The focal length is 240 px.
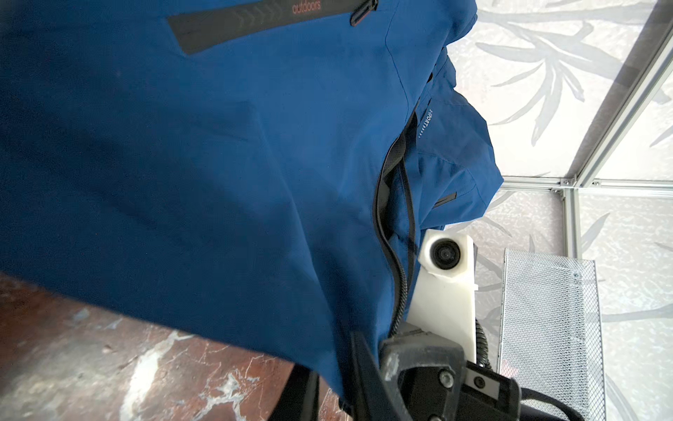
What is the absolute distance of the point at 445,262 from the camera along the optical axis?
175 millimetres

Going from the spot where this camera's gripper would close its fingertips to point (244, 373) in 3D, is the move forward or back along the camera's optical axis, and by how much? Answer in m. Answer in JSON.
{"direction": "forward", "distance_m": 0.069}

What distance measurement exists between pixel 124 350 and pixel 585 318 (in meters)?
0.895

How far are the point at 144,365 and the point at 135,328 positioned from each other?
19 millimetres

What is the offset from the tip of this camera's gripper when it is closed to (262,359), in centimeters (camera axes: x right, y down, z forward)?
(-5.4, 5.4, 8.2)

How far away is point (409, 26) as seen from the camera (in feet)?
0.875

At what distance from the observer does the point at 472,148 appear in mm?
423

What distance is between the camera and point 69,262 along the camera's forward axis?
83 millimetres

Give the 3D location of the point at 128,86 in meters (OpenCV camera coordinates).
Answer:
(-0.078, -0.043, 0.089)

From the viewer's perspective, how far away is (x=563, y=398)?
549 millimetres

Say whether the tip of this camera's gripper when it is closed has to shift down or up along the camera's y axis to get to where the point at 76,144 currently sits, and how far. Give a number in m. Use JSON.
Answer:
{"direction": "up", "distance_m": 0.072}

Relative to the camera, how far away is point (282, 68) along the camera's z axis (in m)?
0.141

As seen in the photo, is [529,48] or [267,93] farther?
[529,48]

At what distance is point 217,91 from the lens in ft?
0.365

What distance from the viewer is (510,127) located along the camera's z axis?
663mm

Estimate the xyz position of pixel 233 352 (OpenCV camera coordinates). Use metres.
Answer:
(-0.066, 0.087, 0.154)

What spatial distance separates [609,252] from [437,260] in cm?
83.0

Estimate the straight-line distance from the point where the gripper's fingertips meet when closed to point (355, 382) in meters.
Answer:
0.025

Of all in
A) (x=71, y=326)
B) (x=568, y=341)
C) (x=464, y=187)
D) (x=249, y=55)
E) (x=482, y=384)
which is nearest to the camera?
(x=71, y=326)

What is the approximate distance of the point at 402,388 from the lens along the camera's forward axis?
0.450ft

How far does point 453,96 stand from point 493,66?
12.9 cm

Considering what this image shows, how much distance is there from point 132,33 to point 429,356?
0.182 m

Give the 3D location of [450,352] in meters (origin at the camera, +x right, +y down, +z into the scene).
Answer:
(0.064, 0.074, 0.131)

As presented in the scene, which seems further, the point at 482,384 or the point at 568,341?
the point at 568,341

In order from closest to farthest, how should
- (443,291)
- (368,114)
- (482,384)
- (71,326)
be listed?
(71,326) → (482,384) → (443,291) → (368,114)

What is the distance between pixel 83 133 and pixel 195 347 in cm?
10.9

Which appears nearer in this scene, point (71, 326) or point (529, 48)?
point (71, 326)
